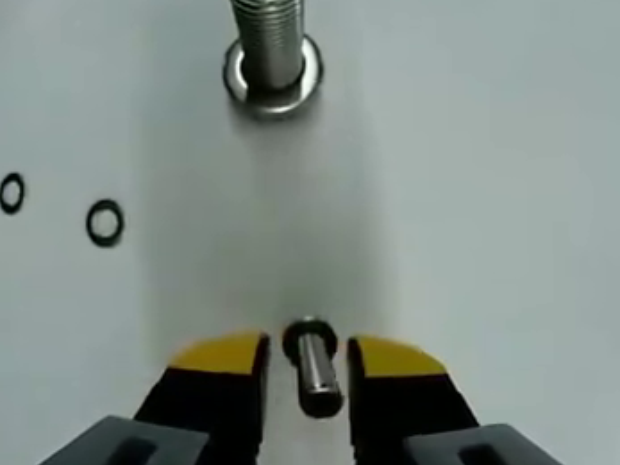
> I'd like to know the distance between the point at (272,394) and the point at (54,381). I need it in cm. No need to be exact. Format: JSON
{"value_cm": 10}
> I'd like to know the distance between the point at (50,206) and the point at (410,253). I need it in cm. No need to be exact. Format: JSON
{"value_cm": 15}
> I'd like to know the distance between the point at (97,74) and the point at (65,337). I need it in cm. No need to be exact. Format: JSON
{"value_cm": 12}
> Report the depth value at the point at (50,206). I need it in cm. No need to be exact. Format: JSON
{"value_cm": 13}
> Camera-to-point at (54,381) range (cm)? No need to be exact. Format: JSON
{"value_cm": 13}
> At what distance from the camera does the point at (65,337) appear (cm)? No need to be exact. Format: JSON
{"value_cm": 13}
